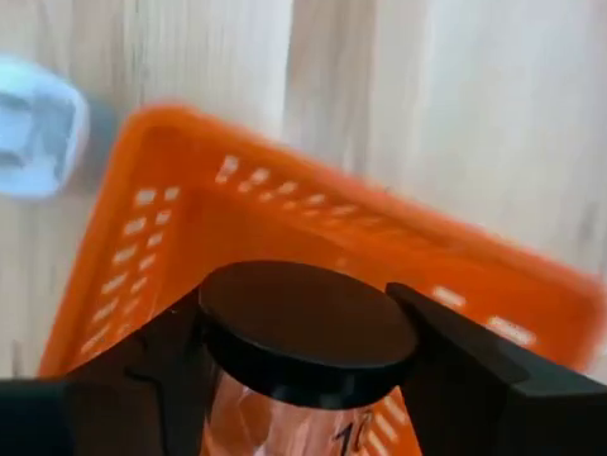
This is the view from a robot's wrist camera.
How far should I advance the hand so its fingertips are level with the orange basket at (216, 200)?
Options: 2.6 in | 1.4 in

1.4 in

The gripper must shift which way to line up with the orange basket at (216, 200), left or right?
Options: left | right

left

